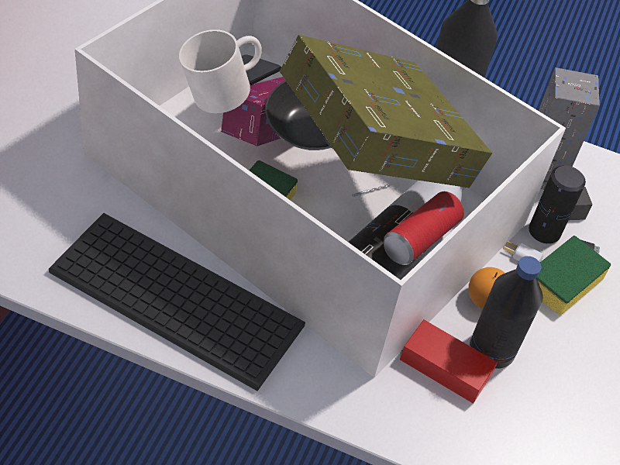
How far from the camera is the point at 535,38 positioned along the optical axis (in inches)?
134.08

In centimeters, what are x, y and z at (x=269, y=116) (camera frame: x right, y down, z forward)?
(-6.1, -17.5, 155.5)

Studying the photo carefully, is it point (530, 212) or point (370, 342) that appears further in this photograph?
point (530, 212)

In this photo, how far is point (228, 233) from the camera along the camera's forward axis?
1.495 meters

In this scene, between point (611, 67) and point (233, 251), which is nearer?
point (233, 251)

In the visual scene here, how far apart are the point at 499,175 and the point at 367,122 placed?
383 mm

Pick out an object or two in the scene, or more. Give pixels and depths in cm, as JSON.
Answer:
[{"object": "can", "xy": [556, 204], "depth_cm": 156.9}, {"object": "mug", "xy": [222, 80], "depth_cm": 151.6}]

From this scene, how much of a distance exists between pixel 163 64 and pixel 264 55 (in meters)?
0.236

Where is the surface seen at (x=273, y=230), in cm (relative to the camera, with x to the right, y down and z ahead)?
(-4.9, -0.3, 140.8)

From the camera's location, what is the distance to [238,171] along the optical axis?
138.4cm

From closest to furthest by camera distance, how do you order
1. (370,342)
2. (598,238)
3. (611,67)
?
(370,342)
(598,238)
(611,67)

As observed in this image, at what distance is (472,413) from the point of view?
4.697 feet

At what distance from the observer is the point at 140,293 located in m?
1.479

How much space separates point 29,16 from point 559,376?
3.647 ft

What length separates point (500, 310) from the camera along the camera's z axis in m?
1.388

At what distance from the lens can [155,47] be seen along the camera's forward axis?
163.5 centimetres

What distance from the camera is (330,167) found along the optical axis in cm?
169.4

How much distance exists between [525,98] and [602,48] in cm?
40.2
